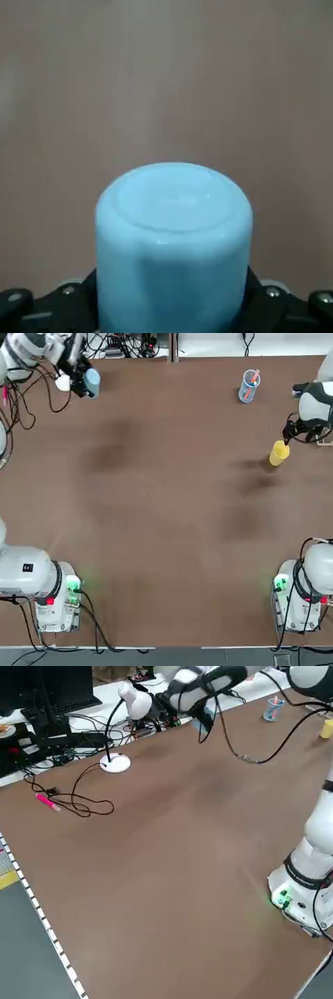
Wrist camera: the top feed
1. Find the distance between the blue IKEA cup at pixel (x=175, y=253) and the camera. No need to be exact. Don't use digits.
Eight centimetres.
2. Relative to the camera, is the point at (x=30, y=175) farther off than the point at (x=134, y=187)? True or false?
True.
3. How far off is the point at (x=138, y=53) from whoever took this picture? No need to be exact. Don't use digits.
Fifty-three centimetres.
